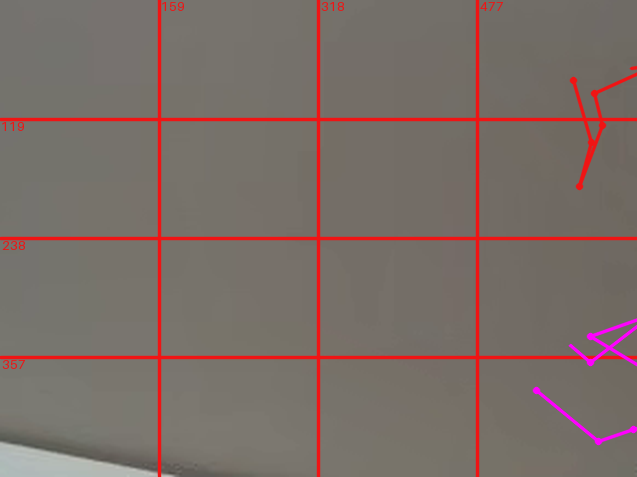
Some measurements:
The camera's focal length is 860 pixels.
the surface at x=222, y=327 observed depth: 43.6 cm
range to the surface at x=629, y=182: 33.6 cm
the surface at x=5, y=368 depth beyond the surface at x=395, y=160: 12.7 cm
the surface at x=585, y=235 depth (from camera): 35.0 cm
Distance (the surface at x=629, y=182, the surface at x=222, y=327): 21.0 cm
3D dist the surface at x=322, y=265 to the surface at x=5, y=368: 20.7 cm
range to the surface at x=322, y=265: 40.2 cm
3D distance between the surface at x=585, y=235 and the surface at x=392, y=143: 9.0 cm
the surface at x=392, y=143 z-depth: 36.9 cm
